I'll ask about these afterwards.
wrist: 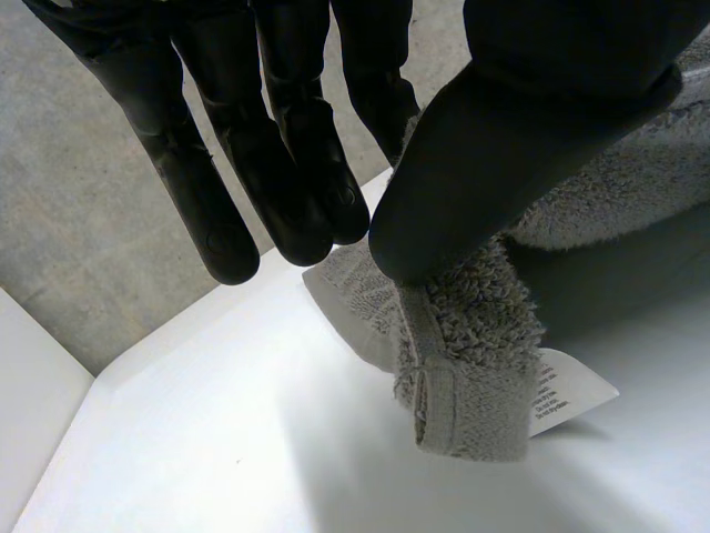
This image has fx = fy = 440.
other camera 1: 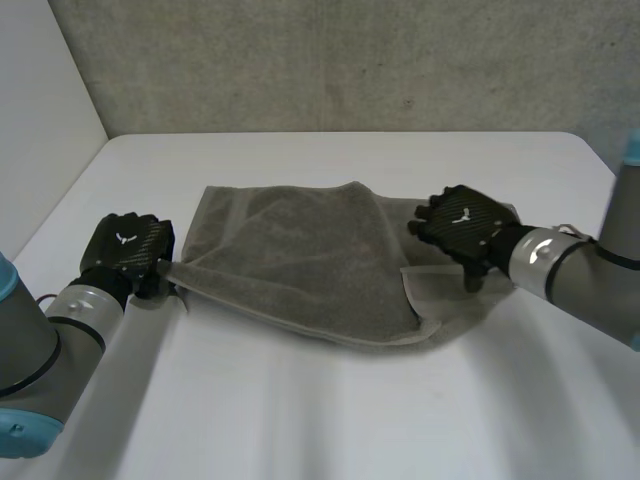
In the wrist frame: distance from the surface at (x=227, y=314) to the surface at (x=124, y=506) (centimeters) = 24.9
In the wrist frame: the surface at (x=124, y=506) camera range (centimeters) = 28.1
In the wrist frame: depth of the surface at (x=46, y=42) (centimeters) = 53.8
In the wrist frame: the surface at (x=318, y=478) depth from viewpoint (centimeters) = 20.5
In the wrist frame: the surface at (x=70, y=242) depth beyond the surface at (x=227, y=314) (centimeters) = 8.6
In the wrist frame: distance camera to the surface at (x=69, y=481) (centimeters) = 36.8
